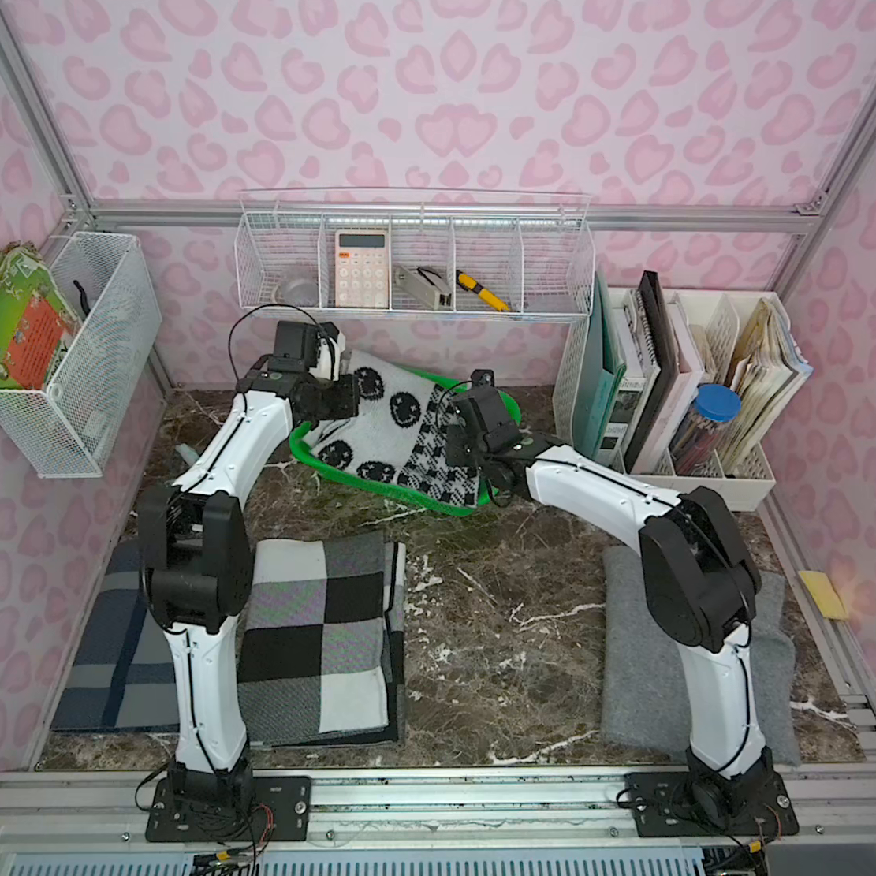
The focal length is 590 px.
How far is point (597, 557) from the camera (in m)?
0.973
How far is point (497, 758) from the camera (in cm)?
79.0
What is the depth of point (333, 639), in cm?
87.4
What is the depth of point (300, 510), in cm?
104.2
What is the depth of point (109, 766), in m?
0.789
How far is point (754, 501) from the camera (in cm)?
101.3
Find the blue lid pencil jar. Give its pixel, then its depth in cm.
(695, 449), 98.1 cm
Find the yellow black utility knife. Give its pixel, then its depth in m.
(490, 299), 0.992 m
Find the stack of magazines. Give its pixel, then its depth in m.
(769, 365), 0.888 m
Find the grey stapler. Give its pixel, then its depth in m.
(436, 293), 0.913 m
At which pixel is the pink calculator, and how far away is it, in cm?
(362, 255), 96.4 cm
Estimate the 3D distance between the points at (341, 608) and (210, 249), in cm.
65.6
